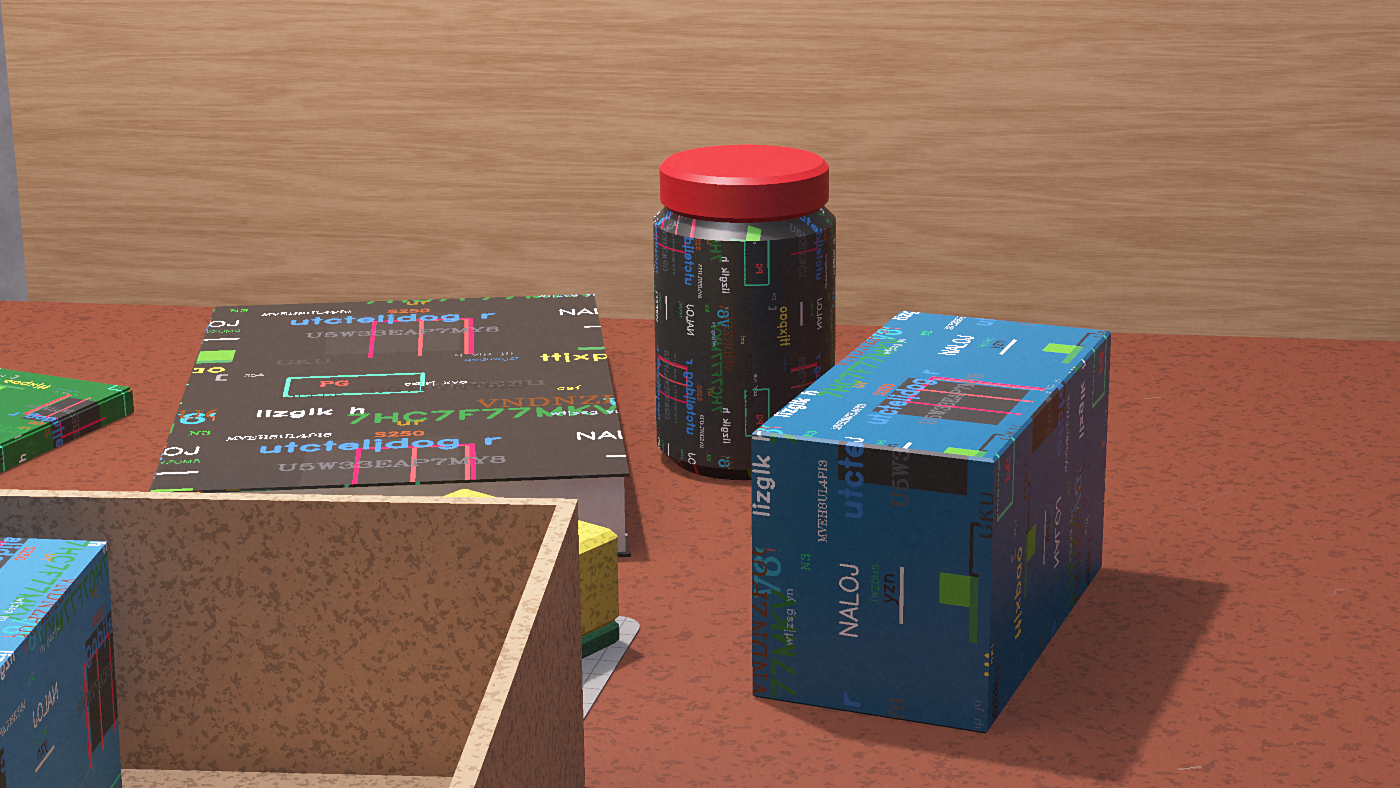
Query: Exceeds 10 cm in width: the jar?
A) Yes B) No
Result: B) No
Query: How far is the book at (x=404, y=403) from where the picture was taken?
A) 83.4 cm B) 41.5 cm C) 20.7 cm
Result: A) 83.4 cm
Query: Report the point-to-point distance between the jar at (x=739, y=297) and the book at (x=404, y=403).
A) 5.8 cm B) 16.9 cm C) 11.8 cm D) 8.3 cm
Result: C) 11.8 cm
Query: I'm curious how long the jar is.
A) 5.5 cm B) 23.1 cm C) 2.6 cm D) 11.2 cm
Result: D) 11.2 cm
